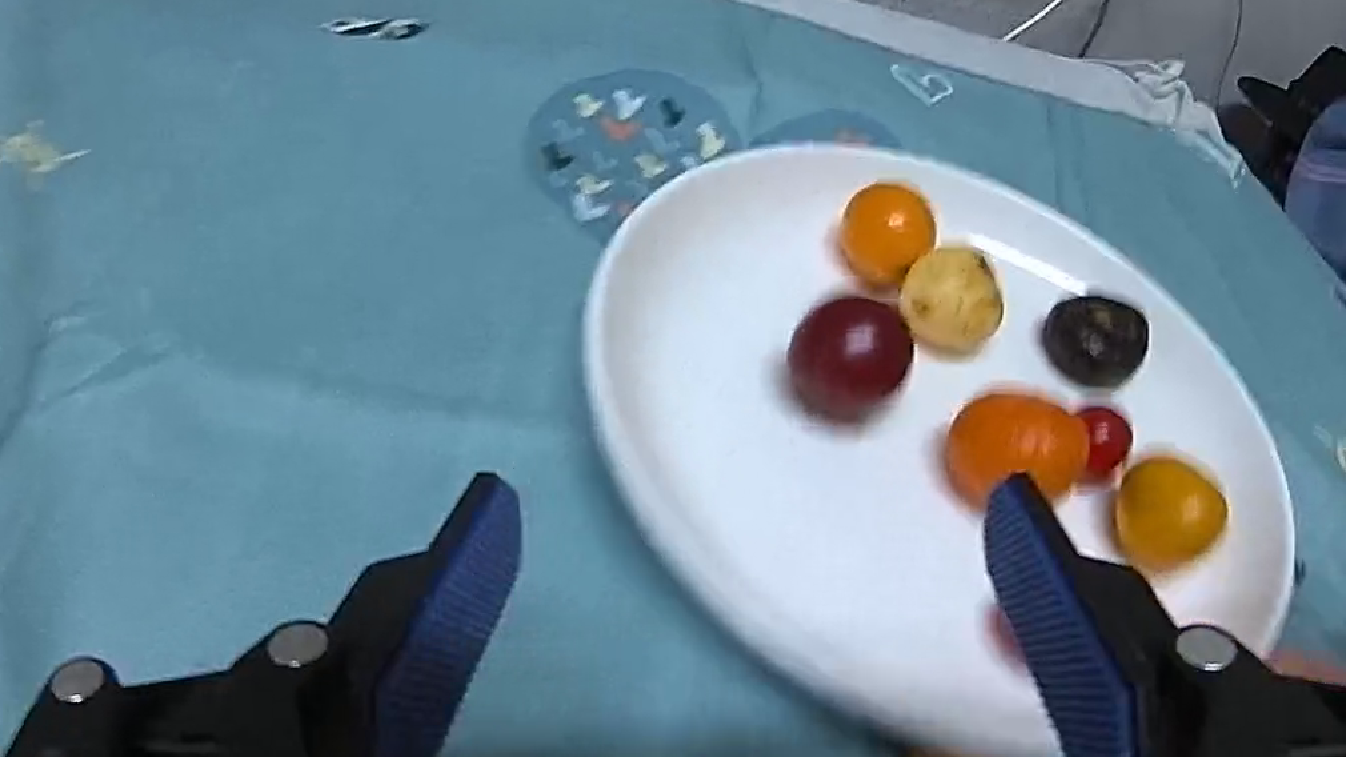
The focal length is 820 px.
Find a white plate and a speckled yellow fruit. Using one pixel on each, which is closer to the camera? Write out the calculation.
White plate: at (833, 545), depth ≈ 22.4 cm
Speckled yellow fruit: at (952, 293), depth ≈ 28.3 cm
Depths: 22.4 < 28.3
Closer: white plate
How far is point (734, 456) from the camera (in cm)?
23.9
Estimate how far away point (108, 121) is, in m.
0.263
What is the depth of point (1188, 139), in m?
0.526
